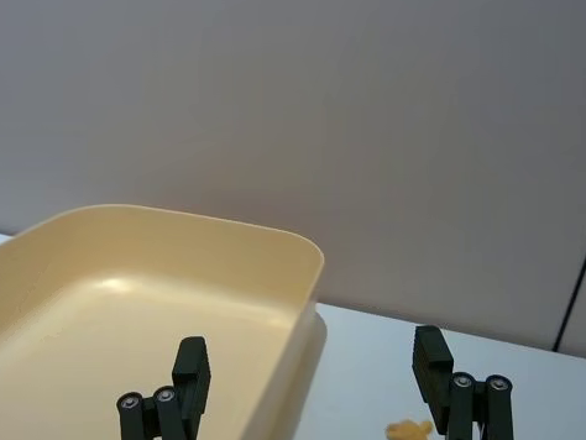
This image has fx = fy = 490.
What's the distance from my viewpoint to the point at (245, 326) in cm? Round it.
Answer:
43cm.
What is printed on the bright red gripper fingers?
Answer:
The gripper fingers are black, not red.
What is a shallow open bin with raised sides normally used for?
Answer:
It is normally used for holding or storing things.
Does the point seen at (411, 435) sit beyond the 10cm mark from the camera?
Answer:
Yes.
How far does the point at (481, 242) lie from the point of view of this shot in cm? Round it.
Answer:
42cm.
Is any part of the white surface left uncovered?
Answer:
Yes, some of the white surface is bare.
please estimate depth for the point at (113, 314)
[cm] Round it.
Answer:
43cm.
